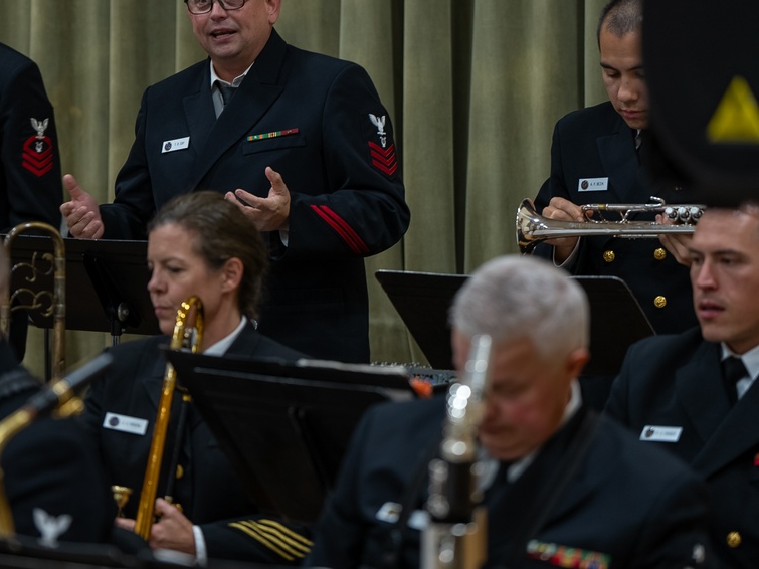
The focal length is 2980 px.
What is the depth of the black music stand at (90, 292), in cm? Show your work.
Edges: (10, 280), (149, 295)
True size ≈ 35.3 cm
Apparent size = √((149 - 10)² + (295 - 280)²) = 140 px
Distance from the camera = focal length · true size / apparent size = 2980 · 35.3 / 140 = 751.4 cm
